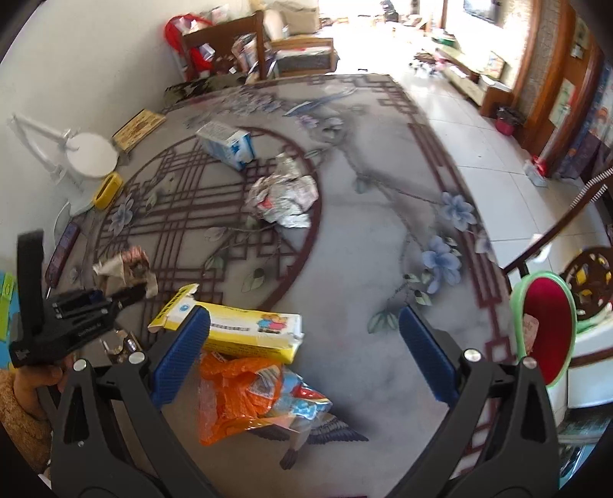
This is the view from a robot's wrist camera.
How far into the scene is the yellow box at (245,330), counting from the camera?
6.7in

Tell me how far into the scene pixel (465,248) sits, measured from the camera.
9.9in

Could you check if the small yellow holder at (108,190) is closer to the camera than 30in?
yes

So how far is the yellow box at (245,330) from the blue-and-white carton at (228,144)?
10.5in

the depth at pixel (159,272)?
11.1in

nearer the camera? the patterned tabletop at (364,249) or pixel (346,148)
the patterned tabletop at (364,249)

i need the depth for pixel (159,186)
14.6in

